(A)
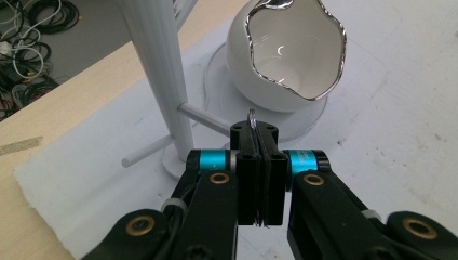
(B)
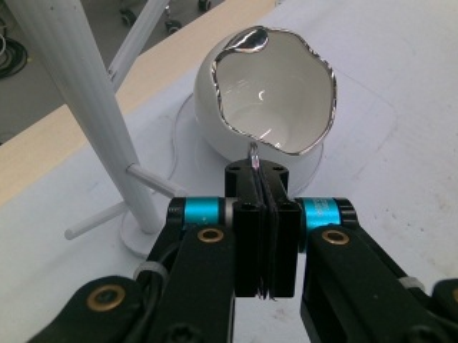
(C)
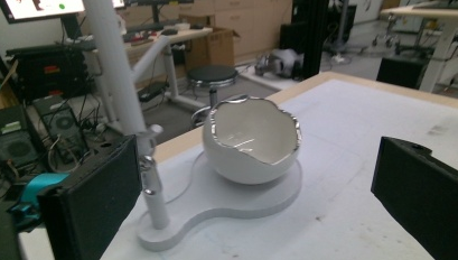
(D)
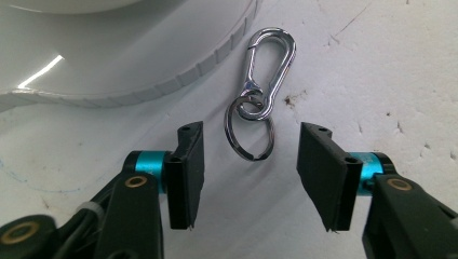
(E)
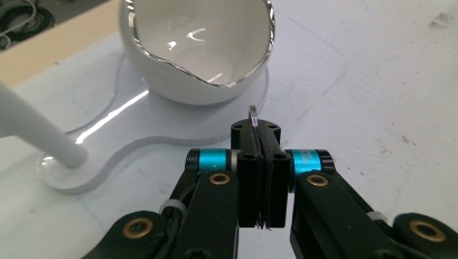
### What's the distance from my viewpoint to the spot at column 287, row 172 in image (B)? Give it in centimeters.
11.6 cm

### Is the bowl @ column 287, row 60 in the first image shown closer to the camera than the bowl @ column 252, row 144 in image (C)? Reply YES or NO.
YES

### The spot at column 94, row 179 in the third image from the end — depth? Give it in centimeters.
6.2 cm

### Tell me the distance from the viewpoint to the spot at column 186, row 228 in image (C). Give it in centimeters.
28.9 cm

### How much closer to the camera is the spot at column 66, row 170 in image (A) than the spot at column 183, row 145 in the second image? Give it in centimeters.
7.5 cm

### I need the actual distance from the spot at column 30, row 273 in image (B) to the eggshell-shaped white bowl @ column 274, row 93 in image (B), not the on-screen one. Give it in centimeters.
29.2 cm

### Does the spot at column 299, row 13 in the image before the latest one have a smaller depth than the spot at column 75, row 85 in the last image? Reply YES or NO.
YES

